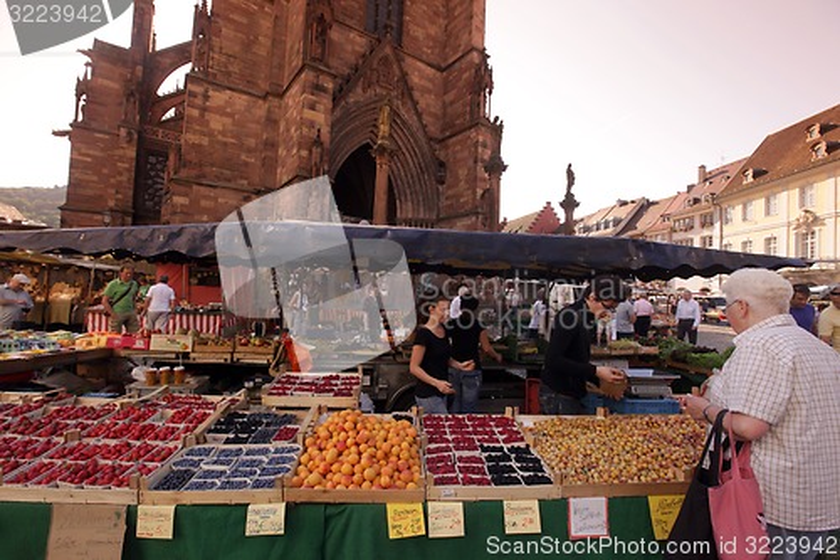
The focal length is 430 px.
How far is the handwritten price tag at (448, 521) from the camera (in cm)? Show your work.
Opposite edges: (427, 520), (464, 520)
True size ≈ 22.4 cm
Size in pixels = 464 - 427 = 37 px
Depth = focal length · true size / size in pixels = 430 · 22.4 / 37 = 260.3 cm
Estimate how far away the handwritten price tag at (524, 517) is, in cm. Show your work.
Opposite edges: (503, 516), (540, 517)
True size ≈ 22.6 cm
Size in pixels = √((540 - 503)² + (517 - 516)²) = 37 px
Depth = focal length · true size / size in pixels = 430 · 22.6 / 37 = 262.6 cm
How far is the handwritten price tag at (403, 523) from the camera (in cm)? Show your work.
Opposite edges: (386, 520), (425, 520)
True size ≈ 22.9 cm
Size in pixels = 425 - 386 = 39 px
Depth = focal length · true size / size in pixels = 430 · 22.9 / 39 = 252.5 cm
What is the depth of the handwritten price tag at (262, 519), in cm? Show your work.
Opposite edges: (245, 520), (285, 519)
True size ≈ 23.1 cm
Size in pixels = √((285 - 245)² + (520 - 519)²) = 40 px
Depth = focal length · true size / size in pixels = 430 · 23.1 / 40 = 248.3 cm
